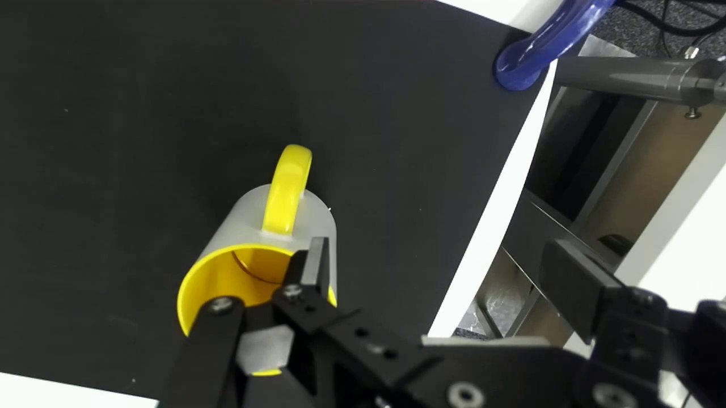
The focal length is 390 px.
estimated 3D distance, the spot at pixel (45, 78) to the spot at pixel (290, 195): 7.3 inches.
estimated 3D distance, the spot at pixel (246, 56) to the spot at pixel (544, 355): 9.2 inches.
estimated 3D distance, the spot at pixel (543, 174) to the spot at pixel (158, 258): 27.2 inches.
